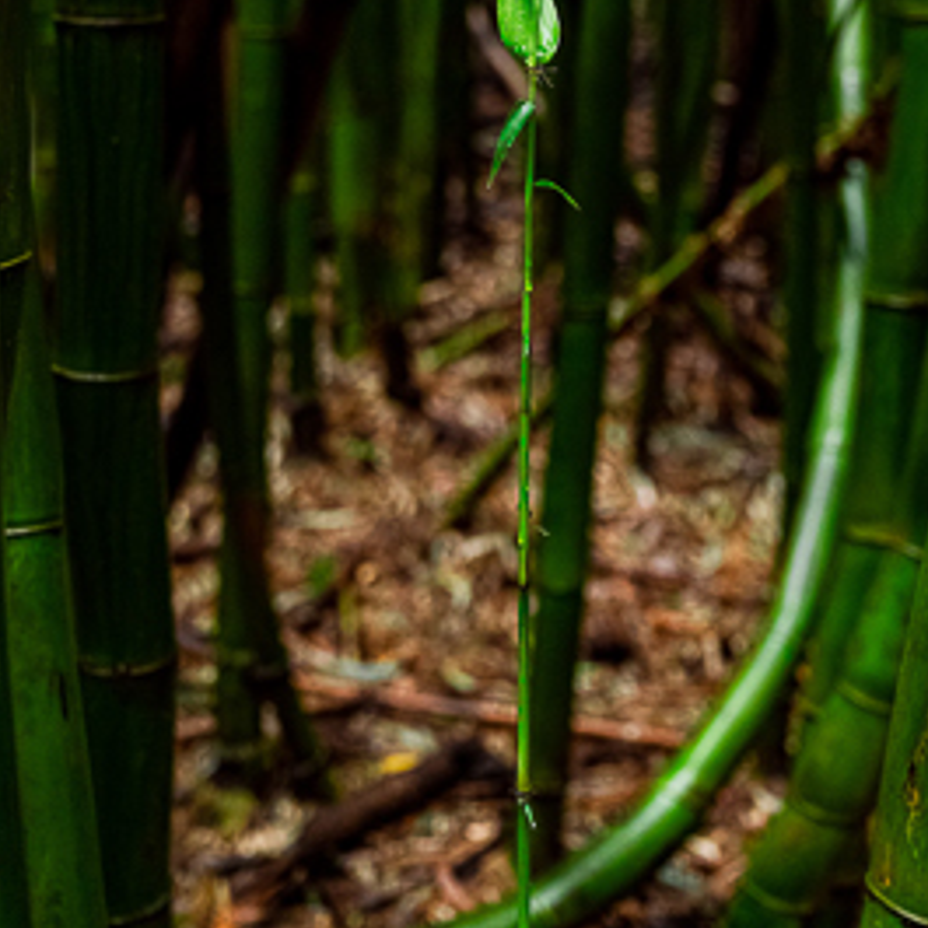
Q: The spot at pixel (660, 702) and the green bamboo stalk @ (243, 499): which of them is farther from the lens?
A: spot at pixel (660, 702)
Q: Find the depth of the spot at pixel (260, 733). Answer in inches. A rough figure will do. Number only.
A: 110
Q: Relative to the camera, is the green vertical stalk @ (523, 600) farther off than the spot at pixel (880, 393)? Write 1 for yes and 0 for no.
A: 0
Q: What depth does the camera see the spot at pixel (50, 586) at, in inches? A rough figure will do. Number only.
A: 58
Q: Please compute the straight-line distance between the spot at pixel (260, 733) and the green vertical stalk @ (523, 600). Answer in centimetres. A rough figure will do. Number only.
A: 166
